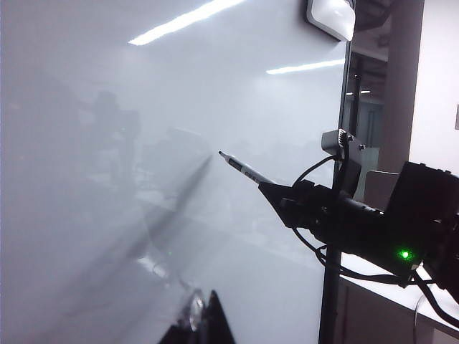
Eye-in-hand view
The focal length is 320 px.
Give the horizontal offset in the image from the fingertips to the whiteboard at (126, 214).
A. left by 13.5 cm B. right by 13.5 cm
A.
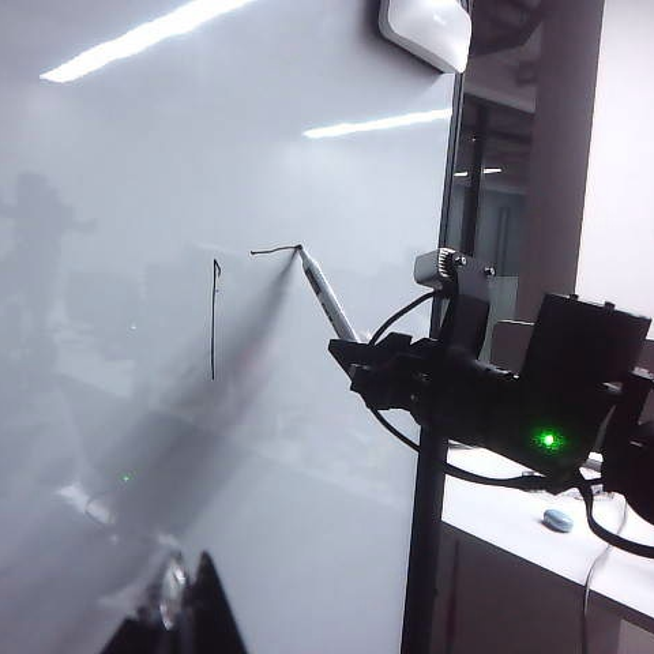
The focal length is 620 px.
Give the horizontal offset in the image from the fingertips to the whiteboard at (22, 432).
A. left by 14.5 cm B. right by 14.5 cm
A.
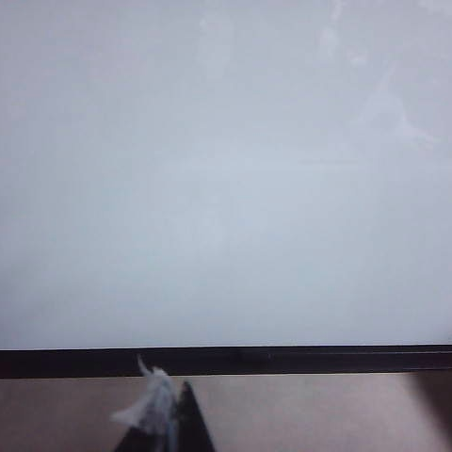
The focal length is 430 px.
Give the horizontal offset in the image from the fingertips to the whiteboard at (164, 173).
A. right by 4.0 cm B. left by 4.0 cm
B.
